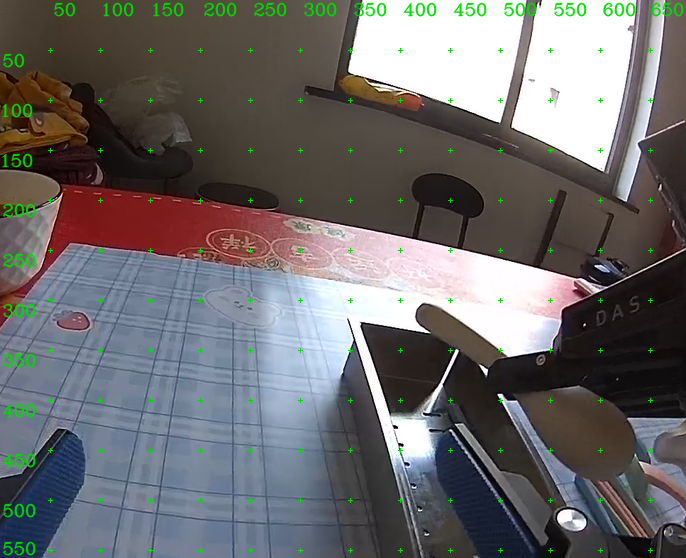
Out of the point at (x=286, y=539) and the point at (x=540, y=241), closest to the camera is the point at (x=286, y=539).
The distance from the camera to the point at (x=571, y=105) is 62 in.
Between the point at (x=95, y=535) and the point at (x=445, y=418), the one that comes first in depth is the point at (x=95, y=535).
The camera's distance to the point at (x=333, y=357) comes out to 12 in.
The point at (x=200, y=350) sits 11 in from the camera.
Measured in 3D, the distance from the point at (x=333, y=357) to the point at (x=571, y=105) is 70 in.
